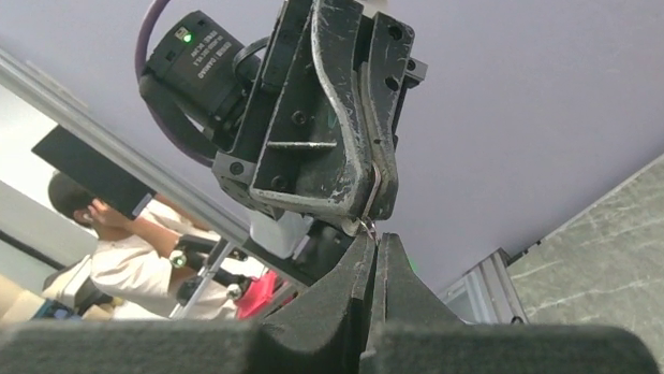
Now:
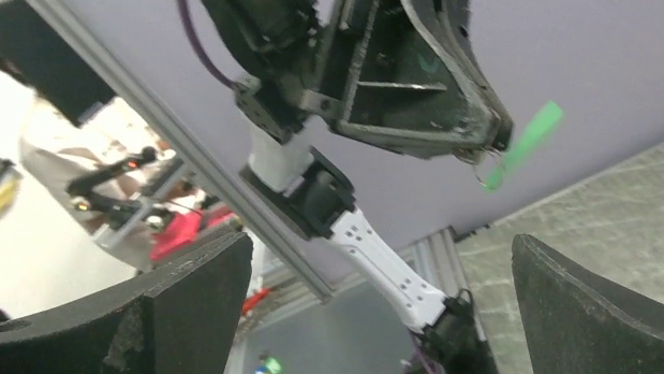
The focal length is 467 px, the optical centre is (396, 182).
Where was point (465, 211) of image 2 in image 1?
[513, 230]
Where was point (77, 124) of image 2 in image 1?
[133, 217]
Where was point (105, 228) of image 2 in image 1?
[178, 306]
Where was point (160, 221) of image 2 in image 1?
[238, 288]
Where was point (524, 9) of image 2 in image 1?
[512, 12]
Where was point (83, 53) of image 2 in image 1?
[111, 156]
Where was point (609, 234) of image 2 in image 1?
out of view
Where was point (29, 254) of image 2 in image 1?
hidden
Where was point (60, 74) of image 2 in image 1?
[108, 177]
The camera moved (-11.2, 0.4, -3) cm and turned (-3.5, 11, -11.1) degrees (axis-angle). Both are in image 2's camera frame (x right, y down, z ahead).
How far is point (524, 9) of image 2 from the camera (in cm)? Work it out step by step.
Same point in image 1: (512, 12)
Lens distortion: small
With the camera's turn undone = (512, 12) rotated by (3.5, -11, 11.1) degrees = (455, 3)
Shift in x = 455 - 524 = -69 px
Pixels from centre = 455 - 396 = 59 px
Depth = (focal length · move right - pixels from centre · move ahead) / shift = (467 · (-11.2) - 59 · (-3)) / (-69) = (-5230.4 - (-177)) / (-69) = -5053.4 / (-69) = 73.2 cm
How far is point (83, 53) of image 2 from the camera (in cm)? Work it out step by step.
Same point in image 1: (111, 156)
Lens distortion: small
With the camera's turn undone = (111, 156) rotated by (3.5, -11, 11.1) degrees = (-18, 48)
Shift in x = -18 - 83 = -101 px
Pixels from centre = -18 - 396 = -414 px
Depth = (focal length · move right - pixels from centre · move ahead) / shift = (467 · (-11.2) - (-414) · (-3)) / (-101) = (-5230.4 - 1242) / (-101) = -6472.4 / (-101) = 64.1 cm
